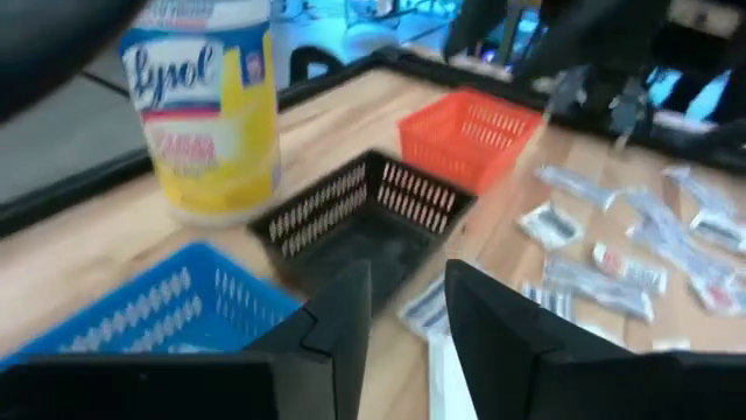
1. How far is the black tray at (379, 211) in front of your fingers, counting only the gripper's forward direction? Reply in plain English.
0.261 m along the approach axis.
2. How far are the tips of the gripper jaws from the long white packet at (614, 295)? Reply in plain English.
My estimate: 0.295 m.
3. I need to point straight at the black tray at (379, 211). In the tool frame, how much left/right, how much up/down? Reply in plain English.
Go 0.007 m to the left and 0.072 m down.
